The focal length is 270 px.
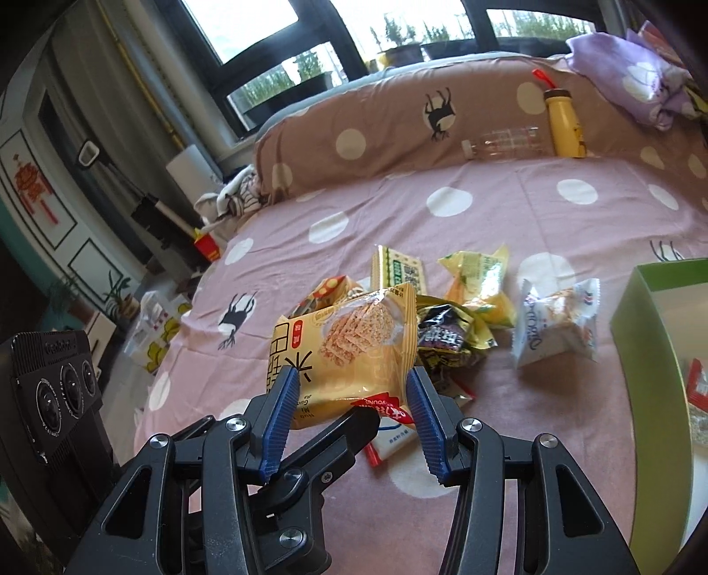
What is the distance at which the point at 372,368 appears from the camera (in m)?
0.111

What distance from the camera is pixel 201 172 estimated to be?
0.904 metres

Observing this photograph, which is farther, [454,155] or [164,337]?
[164,337]

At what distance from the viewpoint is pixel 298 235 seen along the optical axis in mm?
444

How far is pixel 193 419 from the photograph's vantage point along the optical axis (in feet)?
0.904

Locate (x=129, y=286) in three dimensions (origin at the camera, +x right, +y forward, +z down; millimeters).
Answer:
(-1831, 1703, -129)

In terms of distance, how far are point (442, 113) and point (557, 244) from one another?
13.95 inches

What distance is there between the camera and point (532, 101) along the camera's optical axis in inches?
12.83

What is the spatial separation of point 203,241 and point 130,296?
1407 mm

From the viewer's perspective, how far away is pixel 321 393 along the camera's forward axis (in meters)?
0.116

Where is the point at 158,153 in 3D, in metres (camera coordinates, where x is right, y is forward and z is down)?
(-0.918, 0.911, -0.707)

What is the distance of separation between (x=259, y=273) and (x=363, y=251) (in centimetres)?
17.6

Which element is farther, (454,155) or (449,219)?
(454,155)

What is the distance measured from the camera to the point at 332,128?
0.499 meters

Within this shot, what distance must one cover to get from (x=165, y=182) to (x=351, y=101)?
3.640 ft

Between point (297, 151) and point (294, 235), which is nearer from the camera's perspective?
point (294, 235)

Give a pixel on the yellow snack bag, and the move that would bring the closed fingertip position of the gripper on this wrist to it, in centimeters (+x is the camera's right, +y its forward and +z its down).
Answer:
(354, 350), offset (0.0, -1.0, -1.5)

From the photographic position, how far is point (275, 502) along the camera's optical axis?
6.5 cm
